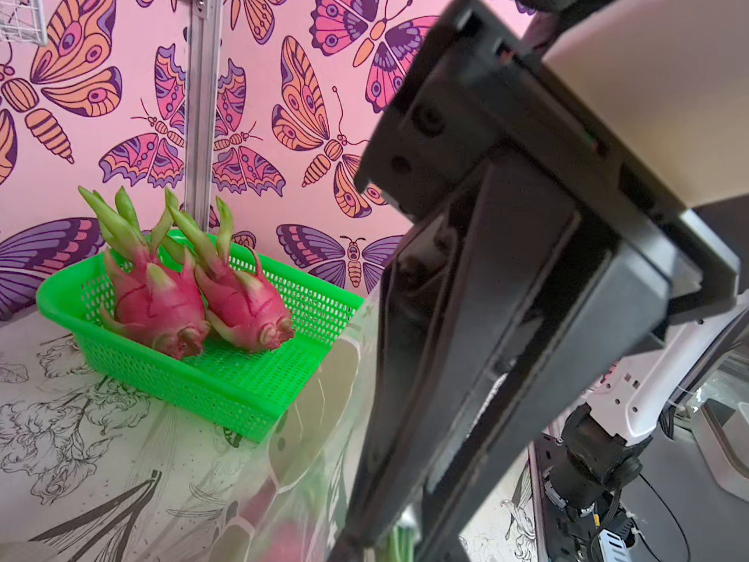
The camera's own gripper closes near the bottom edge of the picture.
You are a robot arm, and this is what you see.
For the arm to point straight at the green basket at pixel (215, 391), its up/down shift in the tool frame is 0.147 m down.
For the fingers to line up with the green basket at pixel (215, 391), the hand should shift 0.187 m to the left.
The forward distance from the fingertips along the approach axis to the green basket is 0.263 m.
